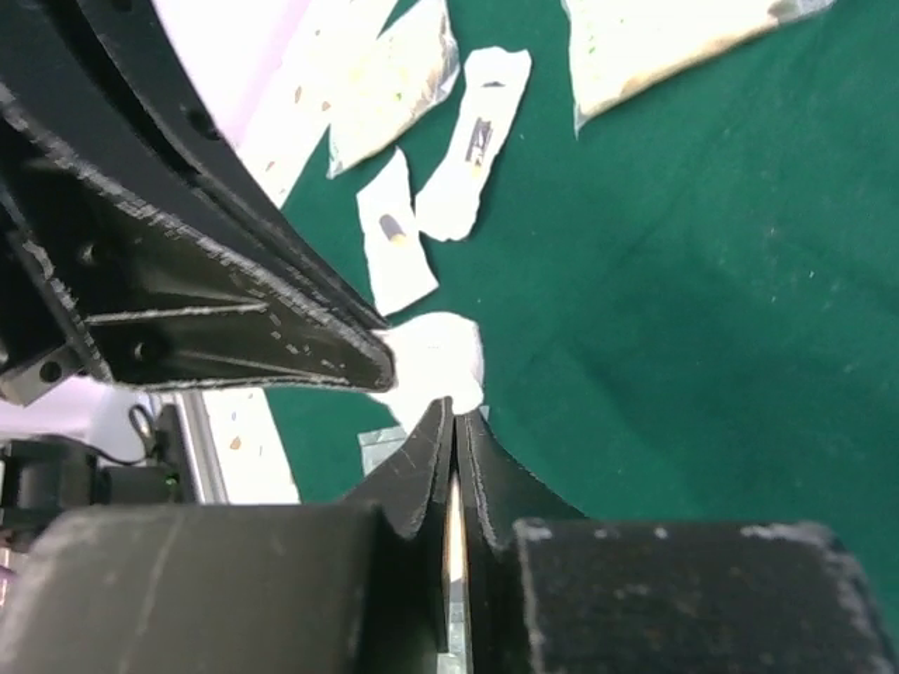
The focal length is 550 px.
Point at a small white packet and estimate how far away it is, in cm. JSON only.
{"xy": [497, 73], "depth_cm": 31.6}
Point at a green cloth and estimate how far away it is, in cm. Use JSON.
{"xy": [676, 274], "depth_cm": 22.8}
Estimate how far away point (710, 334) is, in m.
0.214
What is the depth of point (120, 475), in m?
0.480
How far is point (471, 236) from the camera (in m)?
0.314
